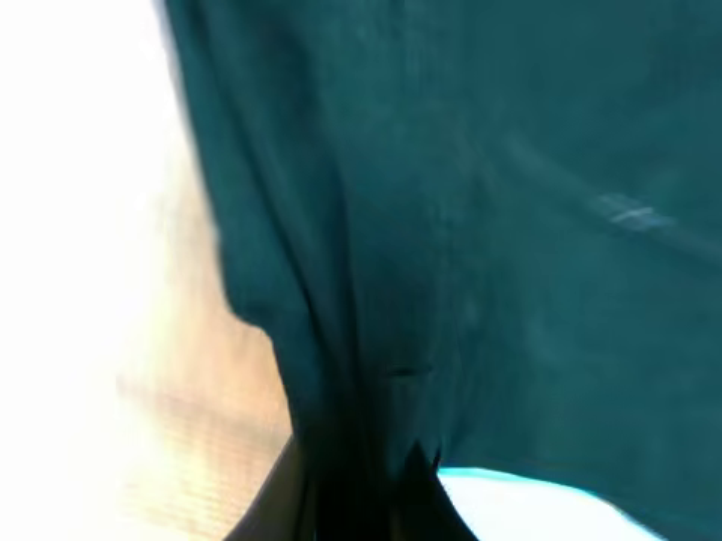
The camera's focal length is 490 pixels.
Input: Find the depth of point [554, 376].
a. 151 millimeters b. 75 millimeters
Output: a
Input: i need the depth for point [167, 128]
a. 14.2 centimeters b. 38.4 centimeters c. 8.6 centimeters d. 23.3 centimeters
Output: a
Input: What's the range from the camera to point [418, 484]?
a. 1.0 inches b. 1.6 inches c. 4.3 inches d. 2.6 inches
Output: d
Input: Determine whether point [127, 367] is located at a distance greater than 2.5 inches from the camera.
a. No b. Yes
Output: b
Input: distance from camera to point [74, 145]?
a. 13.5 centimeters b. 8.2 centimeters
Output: a
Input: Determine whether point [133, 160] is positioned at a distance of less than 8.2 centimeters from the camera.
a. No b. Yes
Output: a
